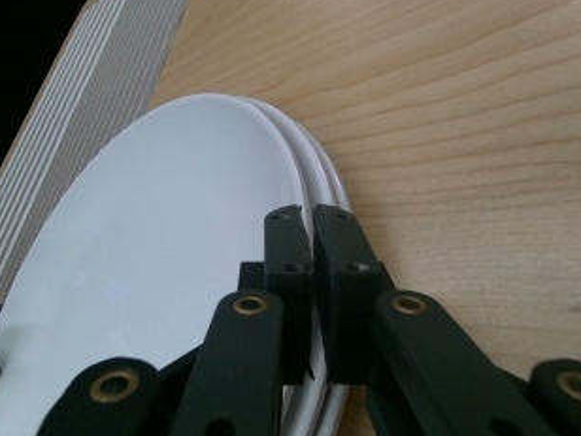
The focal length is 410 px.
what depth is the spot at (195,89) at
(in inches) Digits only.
10.2
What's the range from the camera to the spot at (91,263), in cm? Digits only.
21.1
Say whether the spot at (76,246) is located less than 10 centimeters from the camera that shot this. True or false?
False.
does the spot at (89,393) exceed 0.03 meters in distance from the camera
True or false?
True.
